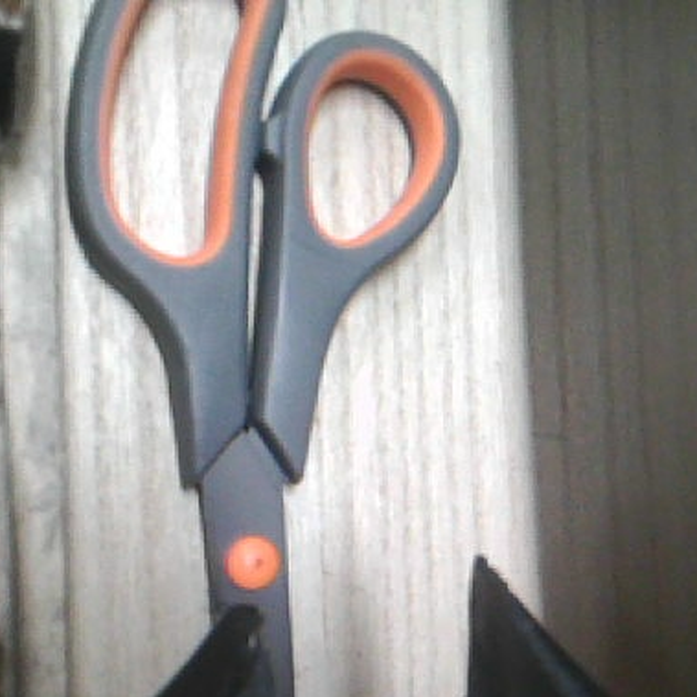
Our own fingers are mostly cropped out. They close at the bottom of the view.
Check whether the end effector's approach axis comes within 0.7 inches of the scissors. No.
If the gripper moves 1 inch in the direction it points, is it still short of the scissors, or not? Yes.
